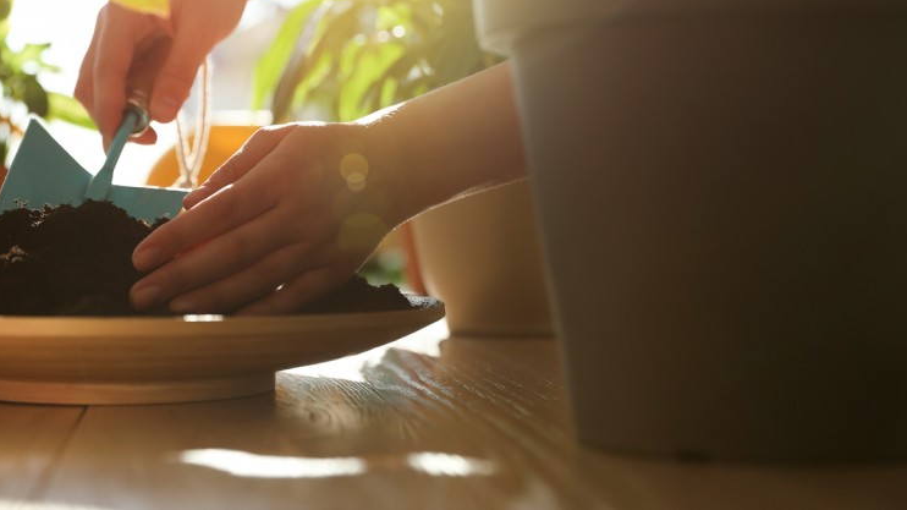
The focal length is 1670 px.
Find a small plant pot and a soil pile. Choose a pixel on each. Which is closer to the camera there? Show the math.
Small plant pot: pixel (485, 262), depth ≈ 121.1 cm
Soil pile: pixel (98, 264), depth ≈ 90.2 cm
Compare the depths: 90.2 < 121.1
Answer: soil pile
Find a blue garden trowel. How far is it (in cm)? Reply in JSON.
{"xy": [73, 182], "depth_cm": 110.6}
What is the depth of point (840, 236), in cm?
71.7
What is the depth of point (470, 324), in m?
1.215
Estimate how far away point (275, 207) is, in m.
0.920
